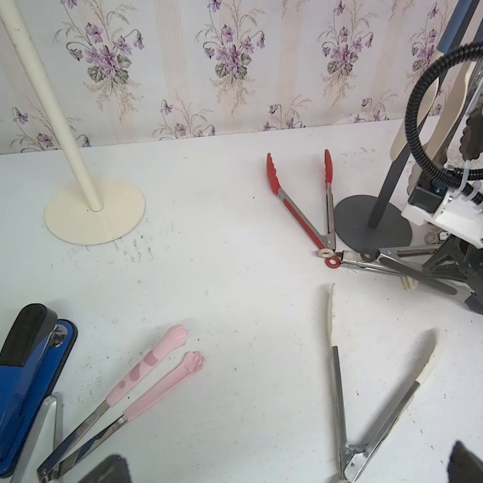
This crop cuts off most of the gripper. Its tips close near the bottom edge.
<question>Tell me if the blue stapler located at (x=40, y=339) is further right than the fingers. True or false?</question>
<answer>false</answer>
<question>Tell me the distance from the viewpoint to the blue stapler located at (x=40, y=339).</question>
<answer>about 338 mm</answer>
